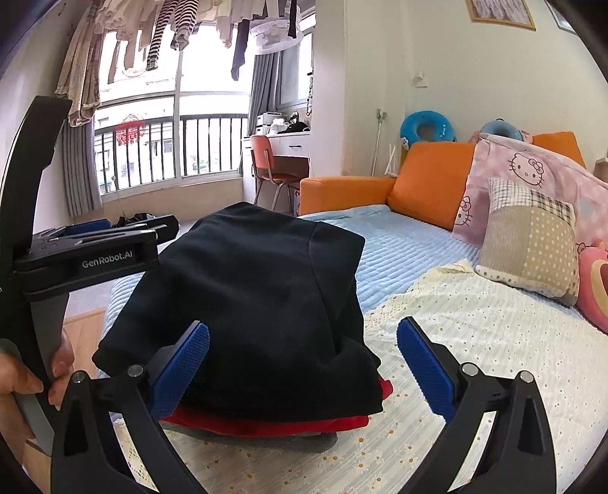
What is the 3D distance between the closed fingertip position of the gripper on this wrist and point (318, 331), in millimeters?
30

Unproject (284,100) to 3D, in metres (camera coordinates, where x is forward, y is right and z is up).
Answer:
(2.201, -0.215, 1.698)

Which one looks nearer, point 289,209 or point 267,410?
point 267,410

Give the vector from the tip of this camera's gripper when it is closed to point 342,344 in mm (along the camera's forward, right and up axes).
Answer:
(23, 26, -27)

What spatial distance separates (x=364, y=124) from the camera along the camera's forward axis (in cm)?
116.7

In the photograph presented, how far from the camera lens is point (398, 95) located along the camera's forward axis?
1.13 meters

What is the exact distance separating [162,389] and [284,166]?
81.10 inches

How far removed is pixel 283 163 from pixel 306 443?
6.623 feet

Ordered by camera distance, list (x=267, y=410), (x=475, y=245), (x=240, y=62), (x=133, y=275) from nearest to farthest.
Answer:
(x=267, y=410)
(x=133, y=275)
(x=475, y=245)
(x=240, y=62)

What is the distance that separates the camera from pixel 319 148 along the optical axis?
127.0cm

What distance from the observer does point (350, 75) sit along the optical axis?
977 millimetres

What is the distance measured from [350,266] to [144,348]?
0.21 metres

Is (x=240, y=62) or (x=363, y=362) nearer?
(x=363, y=362)

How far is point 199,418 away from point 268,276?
0.467 ft

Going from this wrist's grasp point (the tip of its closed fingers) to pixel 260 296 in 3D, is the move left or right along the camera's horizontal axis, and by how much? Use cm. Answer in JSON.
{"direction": "left", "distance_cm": 3.7}

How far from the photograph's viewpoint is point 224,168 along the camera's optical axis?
235.8 cm

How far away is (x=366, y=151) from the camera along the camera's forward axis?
1.25 m

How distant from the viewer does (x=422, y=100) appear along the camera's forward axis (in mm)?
1053

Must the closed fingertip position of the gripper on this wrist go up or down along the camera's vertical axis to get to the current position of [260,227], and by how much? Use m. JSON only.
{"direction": "up", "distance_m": 0.072}

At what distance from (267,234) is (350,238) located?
0.11 m

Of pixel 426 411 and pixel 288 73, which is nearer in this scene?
pixel 426 411

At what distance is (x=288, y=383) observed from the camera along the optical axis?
13.0 centimetres

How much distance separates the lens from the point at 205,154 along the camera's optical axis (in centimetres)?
217.3

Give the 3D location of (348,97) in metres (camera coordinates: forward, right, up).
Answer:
(1.030, 0.239, 0.828)

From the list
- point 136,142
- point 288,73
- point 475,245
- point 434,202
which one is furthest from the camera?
point 288,73

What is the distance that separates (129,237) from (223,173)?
2.54 meters

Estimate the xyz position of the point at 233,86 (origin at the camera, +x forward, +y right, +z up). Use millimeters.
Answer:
(1961, -759, 1795)
